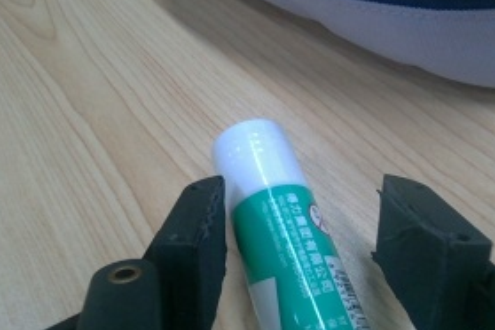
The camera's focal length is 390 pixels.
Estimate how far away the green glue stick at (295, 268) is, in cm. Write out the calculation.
Physical size ≈ 2.0 cm
Edges: (249, 288), (336, 252)
Size in pixels = √((336 − 249)² + (288 − 252)²) = 94 px
Depth = focal length × physical size / size in pixels = 390 × 2.0 / 94 = 8.3 cm
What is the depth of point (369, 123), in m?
0.144
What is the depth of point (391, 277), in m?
0.089
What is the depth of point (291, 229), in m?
0.084
